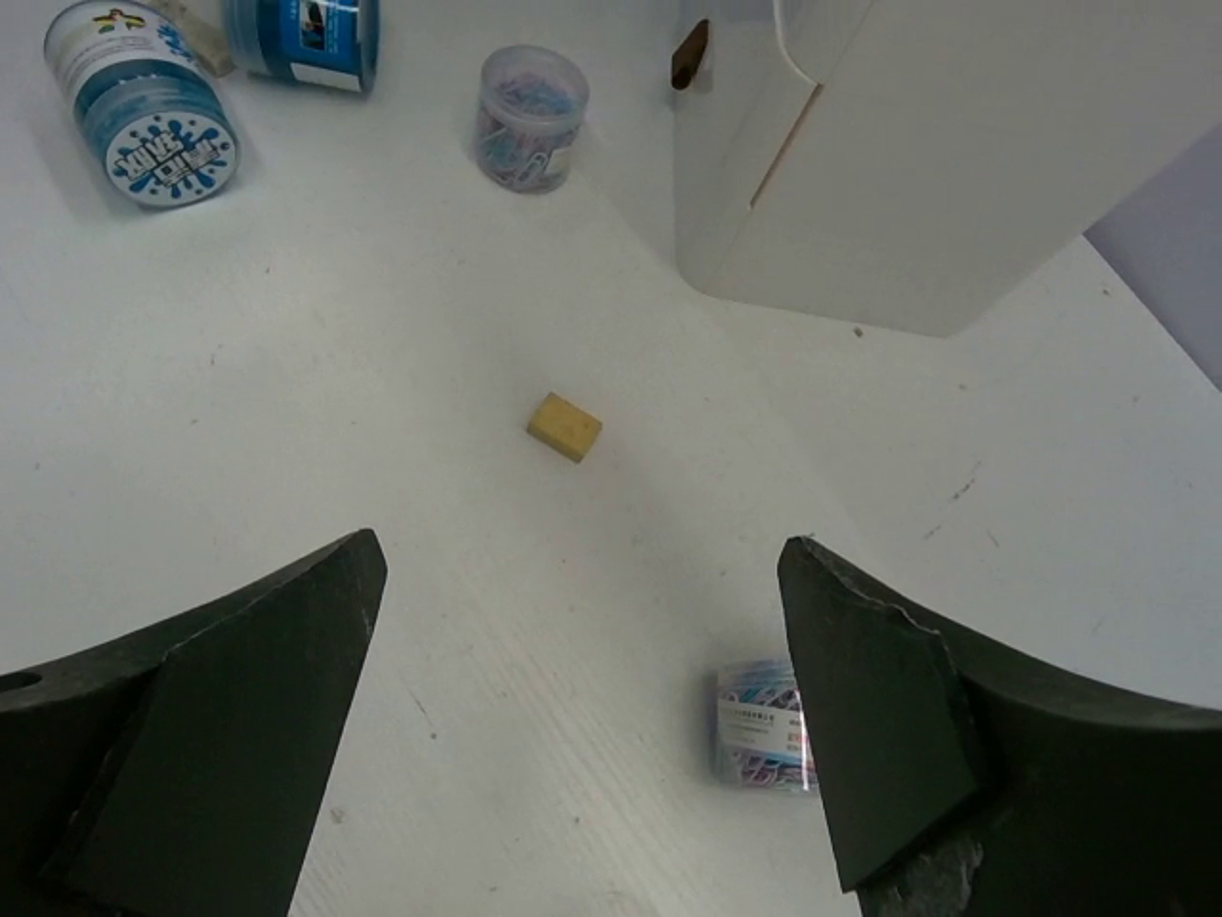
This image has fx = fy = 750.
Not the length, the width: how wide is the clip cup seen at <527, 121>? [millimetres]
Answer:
approx. 56 mm
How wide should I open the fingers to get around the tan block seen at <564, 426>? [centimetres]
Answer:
approx. 2.5 cm
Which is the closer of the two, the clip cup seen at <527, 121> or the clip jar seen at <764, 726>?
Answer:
the clip jar
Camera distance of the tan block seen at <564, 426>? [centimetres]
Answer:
approx. 37.7 cm
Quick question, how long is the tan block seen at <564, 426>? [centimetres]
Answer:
approx. 3.5 cm
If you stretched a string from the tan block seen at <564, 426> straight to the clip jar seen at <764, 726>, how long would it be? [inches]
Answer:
approx. 6.7 in
